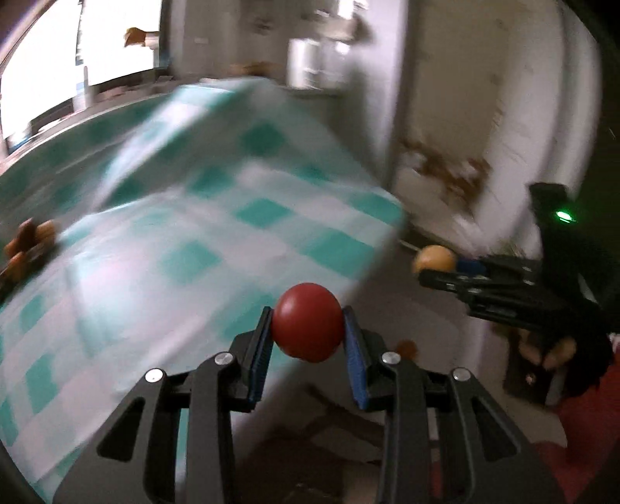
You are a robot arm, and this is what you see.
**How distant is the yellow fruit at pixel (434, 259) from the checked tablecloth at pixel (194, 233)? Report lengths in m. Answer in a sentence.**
The estimated distance from the yellow fruit at pixel (434, 259) to the checked tablecloth at pixel (194, 233) is 0.257 m.

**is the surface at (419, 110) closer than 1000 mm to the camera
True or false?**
False

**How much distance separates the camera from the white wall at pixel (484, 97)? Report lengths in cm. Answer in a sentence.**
The white wall at pixel (484, 97) sits 144.0 cm from the camera.

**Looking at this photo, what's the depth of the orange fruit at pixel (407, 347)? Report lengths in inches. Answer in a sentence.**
From where the picture was taken, the orange fruit at pixel (407, 347) is about 15.2 in away.

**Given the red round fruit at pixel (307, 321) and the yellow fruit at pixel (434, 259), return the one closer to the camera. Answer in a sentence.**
Comparing how far the red round fruit at pixel (307, 321) and the yellow fruit at pixel (434, 259) are from the camera, the nearer is the red round fruit.

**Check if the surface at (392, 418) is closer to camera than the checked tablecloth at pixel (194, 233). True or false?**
True

